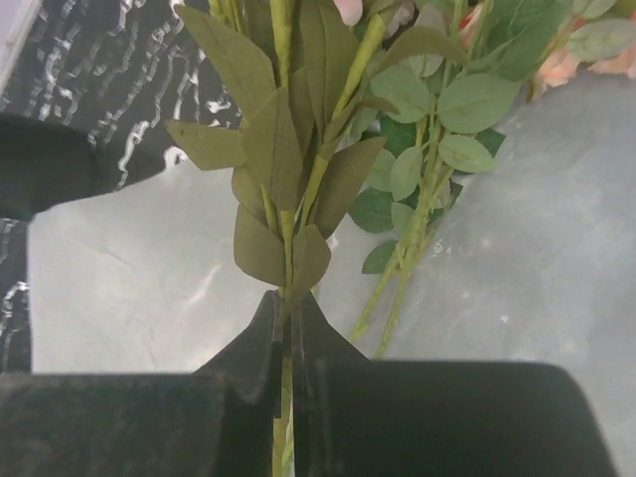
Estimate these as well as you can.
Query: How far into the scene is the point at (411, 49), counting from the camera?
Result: 12.2 centimetres
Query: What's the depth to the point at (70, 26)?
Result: 42.6 centimetres
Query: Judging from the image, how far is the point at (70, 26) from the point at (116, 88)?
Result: 10.0 centimetres
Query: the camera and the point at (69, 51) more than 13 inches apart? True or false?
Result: True
